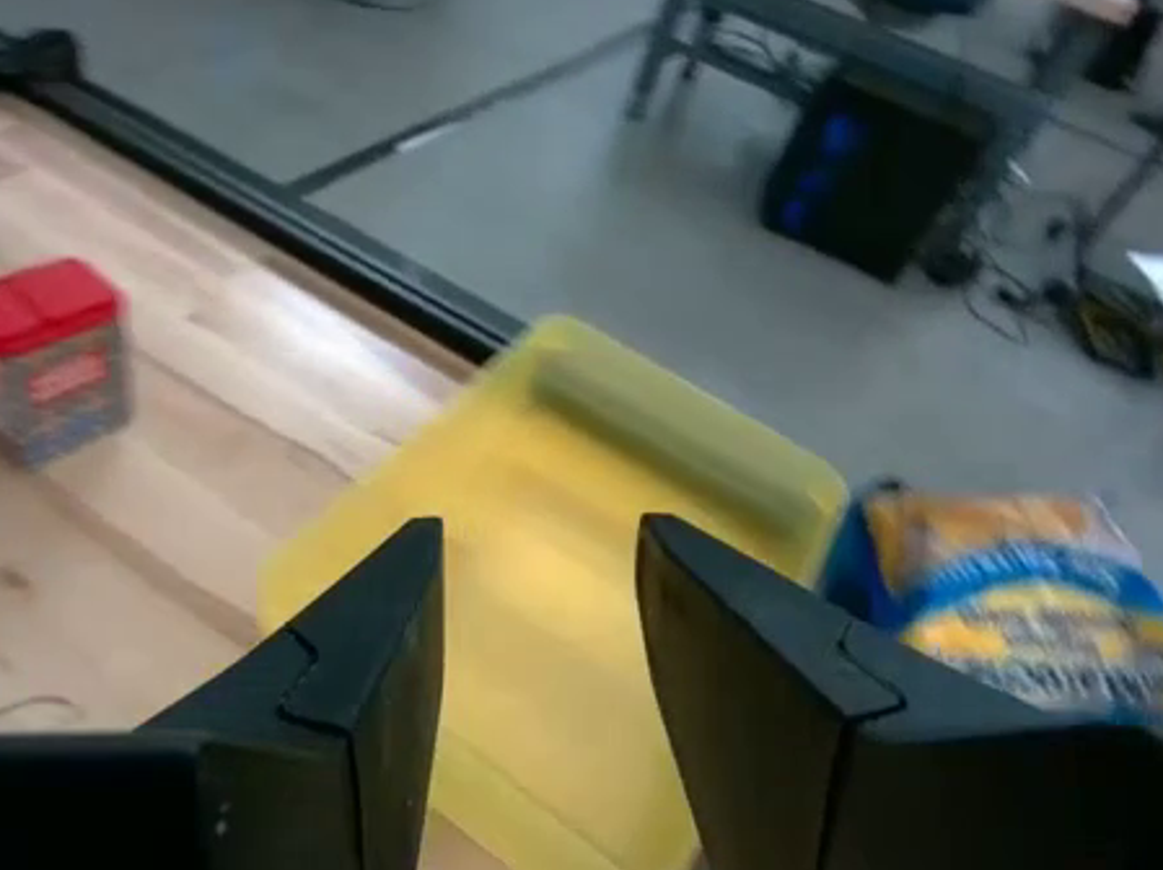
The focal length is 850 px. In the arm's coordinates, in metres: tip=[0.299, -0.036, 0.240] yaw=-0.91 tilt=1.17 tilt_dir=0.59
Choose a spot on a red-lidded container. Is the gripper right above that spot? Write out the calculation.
Red-lidded container: at (37, 317)
Where the gripper would land: below the image
Offset right in the image ≈ -0.180 m
Offset up in the image ≈ 0.231 m
Image right, in the arm's axes = (cos(yaw), sin(yaw)) = (cos(-0.91), sin(-0.91)) = (0.614, -0.790)
Image up, in the arm's axes = (-sin(yaw), cos(yaw)) = (0.790, 0.614)
Move = offset right × image right + offset up × image up = -0.180 × (0.614, -0.790) + 0.231 × (0.790, 0.614) = (0.072, 0.284) m
New position = tip + move = (0.299, -0.036) + (0.072, 0.284) = (0.371, 0.248) m
Distance to move = √(0.072² + 0.284²) = 0.293 m
Lined up (within 0.02 m)? 0.293 ≥ 0.02, so no
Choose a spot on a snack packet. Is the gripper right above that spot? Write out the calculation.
Snack packet: at (998, 578)
Where the gripper would land: below the image
Offset right in the image ≈ 0.247 m
Offset up in the image ≈ 0.149 m
Image right, in the arm's axes = (cos(yaw), sin(yaw)) = (cos(-0.91), sin(-0.91)) = (0.614, -0.790)
Image up, in the arm's axes = (-sin(yaw), cos(yaw)) = (0.790, 0.614)
Move = offset right × image right + offset up × image up = 0.247 × (0.614, -0.790) + 0.149 × (0.790, 0.614) = (0.269, -0.104) m
New position = tip + move = (0.299, -0.036) + (0.269, -0.104) = (0.568, -0.140) m
Distance to move = √(0.269² + (-0.104)²) = 0.288 m
Lined up (within 0.02 m)? 0.288 ≥ 0.02, so no
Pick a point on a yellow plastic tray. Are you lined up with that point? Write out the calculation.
Yellow plastic tray: at (578, 441)
Where the gripper would land: below the image
Offset right in the image ≈ 0.092 m
Offset up in the image ≈ 0.288 m
Image right, in the arm's axes = (cos(yaw), sin(yaw)) = (cos(-0.91), sin(-0.91)) = (0.614, -0.790)
Image up, in the arm's axes = (-sin(yaw), cos(yaw)) = (0.790, 0.614)
Move = offset right × image right + offset up × image up = 0.092 × (0.614, -0.790) + 0.288 × (0.790, 0.614) = (0.284, 0.104) m
New position = tip + move = (0.299, -0.036) + (0.284, 0.104) = (0.583, 0.068) m
Distance to move = √(0.284² + 0.104²) = 0.302 m
Lined up (within 0.02 m)? 0.302 ≥ 0.02, so no
